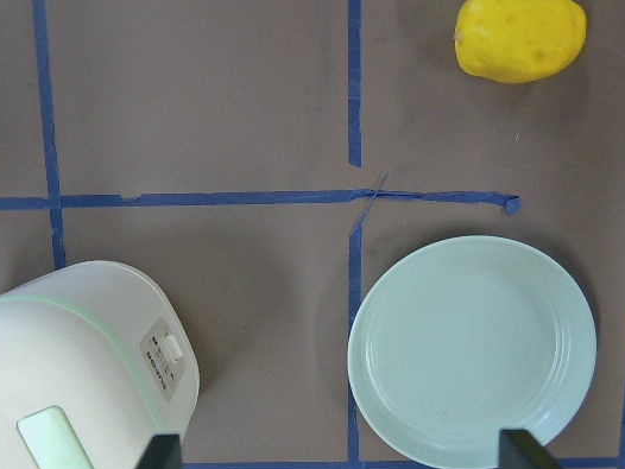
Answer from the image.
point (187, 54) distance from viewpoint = 0.427 m
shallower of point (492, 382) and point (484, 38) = point (484, 38)
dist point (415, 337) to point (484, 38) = 0.235 m
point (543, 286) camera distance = 0.445 m
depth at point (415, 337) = 0.455 m
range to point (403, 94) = 0.433 m
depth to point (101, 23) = 0.423 m
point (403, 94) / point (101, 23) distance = 0.240 m
